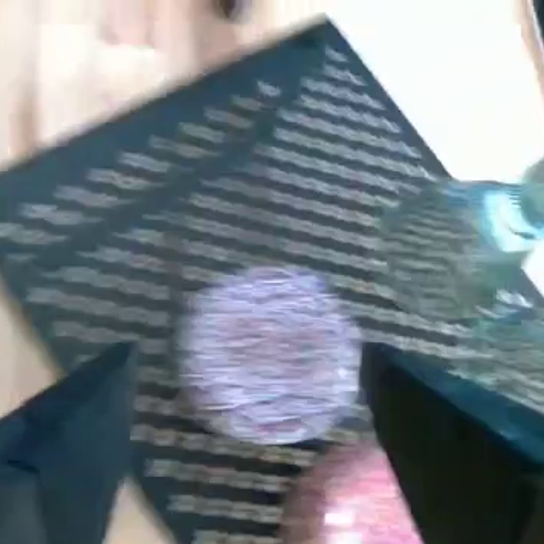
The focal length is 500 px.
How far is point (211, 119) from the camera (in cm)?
21.8
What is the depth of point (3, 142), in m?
0.339
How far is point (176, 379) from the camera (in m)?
0.191
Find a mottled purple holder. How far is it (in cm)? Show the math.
Pixel: (268, 344)
Edges: (268, 268), (268, 443)
Span in the image = 443 - 268 = 175 px
Actual span ≈ 5.7 cm
Distance = focal length × actual span / span in the image = 500 × 5.7 / 175 = 16.3 cm
